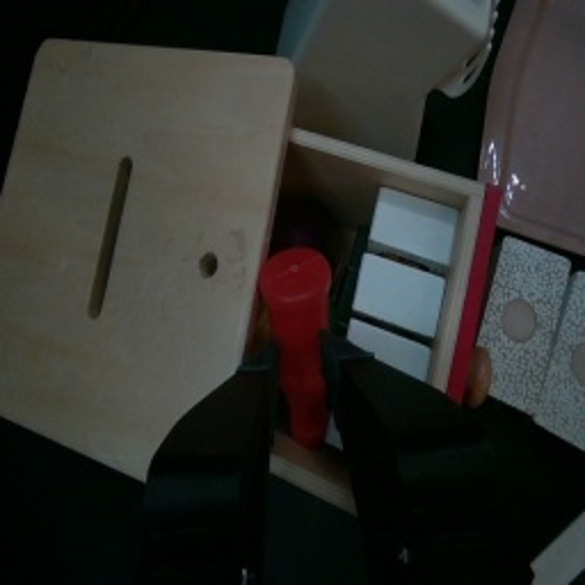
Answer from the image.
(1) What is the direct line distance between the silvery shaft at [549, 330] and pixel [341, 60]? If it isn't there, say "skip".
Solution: skip
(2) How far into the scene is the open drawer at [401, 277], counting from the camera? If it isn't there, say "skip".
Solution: about 16.5 centimeters
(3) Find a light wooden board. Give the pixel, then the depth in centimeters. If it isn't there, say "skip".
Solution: [149, 241], 16.4 centimeters
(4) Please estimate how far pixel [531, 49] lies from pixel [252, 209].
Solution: about 21.2 centimeters
